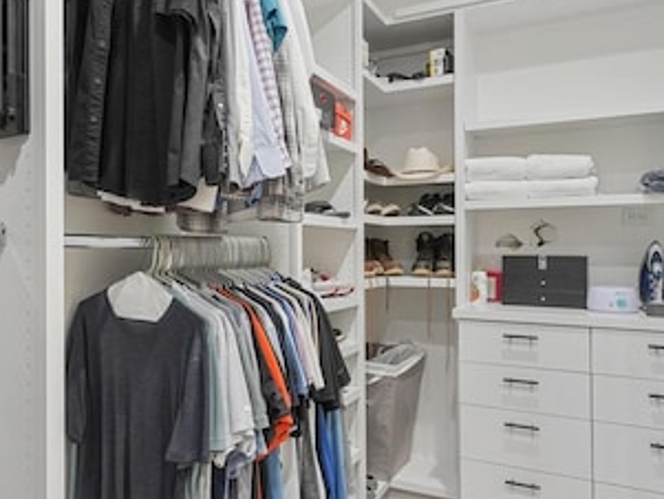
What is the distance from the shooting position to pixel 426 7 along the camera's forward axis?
8.97ft

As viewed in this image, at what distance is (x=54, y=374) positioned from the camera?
966 mm

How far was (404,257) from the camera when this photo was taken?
124 inches

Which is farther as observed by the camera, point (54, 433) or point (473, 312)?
point (473, 312)

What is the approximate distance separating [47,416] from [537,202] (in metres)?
2.07

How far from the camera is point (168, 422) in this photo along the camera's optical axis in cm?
125

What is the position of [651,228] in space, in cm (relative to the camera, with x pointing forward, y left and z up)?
(265, -135, 8)

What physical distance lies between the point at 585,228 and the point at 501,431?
99cm

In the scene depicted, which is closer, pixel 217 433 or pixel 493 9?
pixel 217 433

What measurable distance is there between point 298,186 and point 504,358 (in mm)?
1364

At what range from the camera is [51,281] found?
3.20 feet

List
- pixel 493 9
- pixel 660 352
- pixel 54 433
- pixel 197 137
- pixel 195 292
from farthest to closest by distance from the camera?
1. pixel 493 9
2. pixel 660 352
3. pixel 195 292
4. pixel 197 137
5. pixel 54 433

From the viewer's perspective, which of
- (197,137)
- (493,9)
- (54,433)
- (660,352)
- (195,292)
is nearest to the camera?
(54,433)

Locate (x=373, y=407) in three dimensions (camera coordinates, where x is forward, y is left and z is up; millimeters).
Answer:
(2660, -176, -716)

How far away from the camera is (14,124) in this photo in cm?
96

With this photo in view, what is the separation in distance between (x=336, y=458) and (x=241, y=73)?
3.64 ft

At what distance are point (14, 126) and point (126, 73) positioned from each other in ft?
1.06

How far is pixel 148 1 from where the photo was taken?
1.23 meters

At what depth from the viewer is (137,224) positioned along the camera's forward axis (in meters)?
1.67

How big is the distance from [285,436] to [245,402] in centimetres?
20

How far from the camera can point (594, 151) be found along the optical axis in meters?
2.77

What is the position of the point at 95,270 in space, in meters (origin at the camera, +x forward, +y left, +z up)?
(1.51, 0.63, -0.06)
